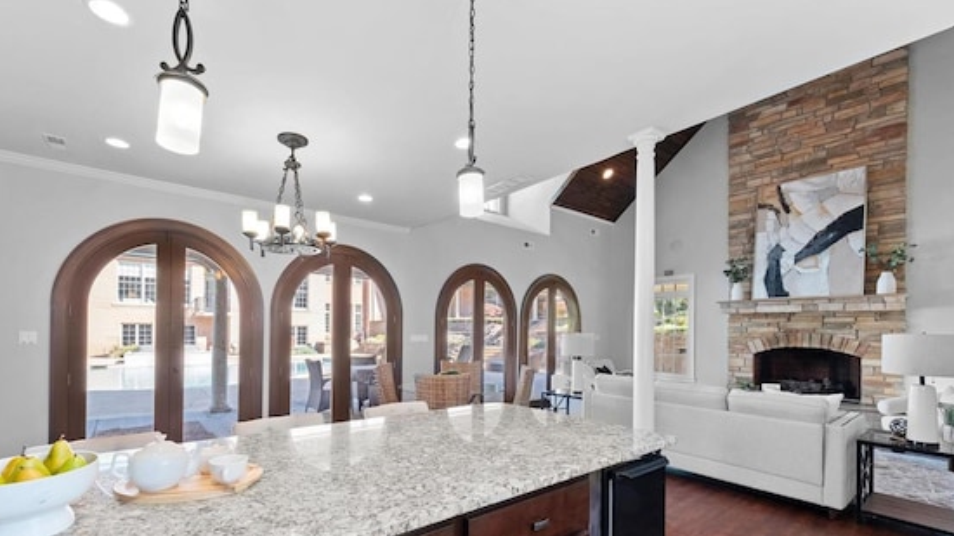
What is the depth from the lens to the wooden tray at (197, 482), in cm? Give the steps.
Edges: (114, 496), (261, 477)
Real size across the view ≈ 39.1 cm
Apparent size = √((261 - 114)² + (496 - 477)²) = 148 px
Focal length ≈ 470 px
Depth = focal length × real size / apparent size = 470 × 39.1 / 148 = 124.2 cm
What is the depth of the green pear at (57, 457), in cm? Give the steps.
Edges: (46, 467), (70, 444)
Real size across the view ≈ 7.3 cm
Apparent size = √((70 - 46)² + (467 - 444)²) = 33 px
Depth = focal length × real size / apparent size = 470 × 7.3 / 33 = 104.0 cm
